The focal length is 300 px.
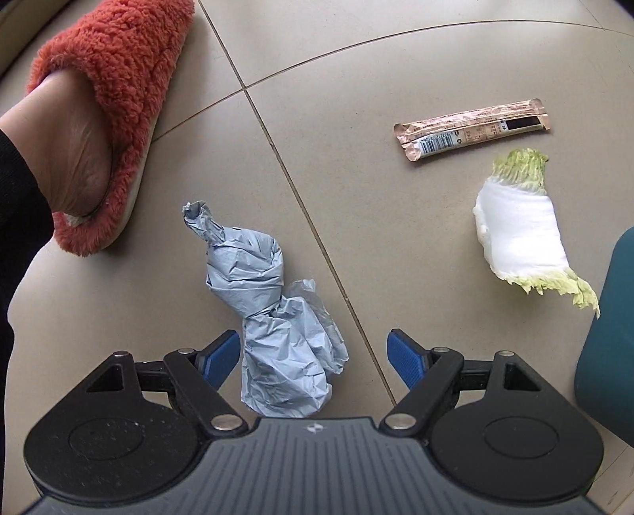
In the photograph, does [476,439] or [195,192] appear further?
[195,192]

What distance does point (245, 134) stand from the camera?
209mm

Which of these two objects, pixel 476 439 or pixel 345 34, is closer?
pixel 476 439

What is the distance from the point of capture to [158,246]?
0.22 metres

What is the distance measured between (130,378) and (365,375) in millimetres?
180

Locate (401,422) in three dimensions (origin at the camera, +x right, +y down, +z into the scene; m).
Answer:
(0.020, 0.035, 0.061)

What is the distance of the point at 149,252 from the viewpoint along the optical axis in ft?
0.73

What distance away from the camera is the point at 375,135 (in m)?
0.20

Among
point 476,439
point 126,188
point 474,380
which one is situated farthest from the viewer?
point 126,188

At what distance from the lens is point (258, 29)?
19.9 cm

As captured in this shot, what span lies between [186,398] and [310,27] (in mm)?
281

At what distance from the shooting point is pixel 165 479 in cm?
4.1

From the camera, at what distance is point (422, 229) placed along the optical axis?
20.4 cm

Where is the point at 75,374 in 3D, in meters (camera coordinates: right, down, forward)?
(-0.270, 0.115, 0.237)

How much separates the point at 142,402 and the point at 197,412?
16 mm

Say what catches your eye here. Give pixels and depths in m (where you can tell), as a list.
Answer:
- fluffy red slipper [118, 86]: 0.146 m
- beige tiled floor [395, 60]: 0.194 m
- crumpled grey bag [277, 317]

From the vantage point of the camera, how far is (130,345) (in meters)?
0.23

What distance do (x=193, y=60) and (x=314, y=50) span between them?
0.11m
